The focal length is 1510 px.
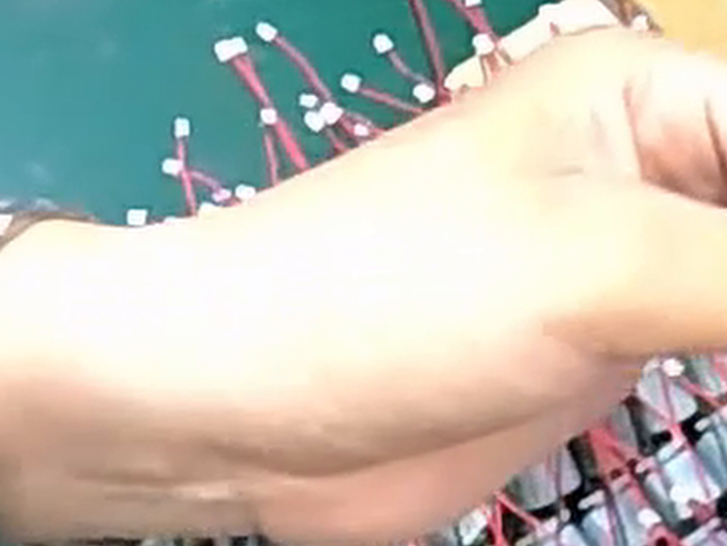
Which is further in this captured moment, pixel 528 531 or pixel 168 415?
pixel 528 531

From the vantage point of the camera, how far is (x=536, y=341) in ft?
0.686

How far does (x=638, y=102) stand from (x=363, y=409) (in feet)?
0.222

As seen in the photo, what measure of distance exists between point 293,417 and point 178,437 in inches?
0.86

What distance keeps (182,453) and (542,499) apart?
0.535 ft

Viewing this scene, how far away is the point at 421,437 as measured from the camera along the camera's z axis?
0.228 m

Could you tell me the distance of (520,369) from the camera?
21.3 cm

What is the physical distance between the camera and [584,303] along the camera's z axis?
0.205 meters

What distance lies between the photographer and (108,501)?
0.256 m

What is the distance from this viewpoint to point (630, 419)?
0.390m

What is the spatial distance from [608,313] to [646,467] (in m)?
0.189

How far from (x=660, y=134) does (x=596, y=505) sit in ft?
0.536

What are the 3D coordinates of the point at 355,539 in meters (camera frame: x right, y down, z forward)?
(-0.001, 0.045, 0.254)

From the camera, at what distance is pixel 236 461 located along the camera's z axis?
236 mm

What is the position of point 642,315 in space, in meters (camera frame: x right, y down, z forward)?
(0.039, 0.006, 0.208)

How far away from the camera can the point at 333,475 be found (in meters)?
0.239

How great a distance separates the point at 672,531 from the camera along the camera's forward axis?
378mm

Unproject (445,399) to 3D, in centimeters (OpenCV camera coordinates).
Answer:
(1.2, 1.8, 21.8)

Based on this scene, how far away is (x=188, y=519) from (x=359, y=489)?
30mm
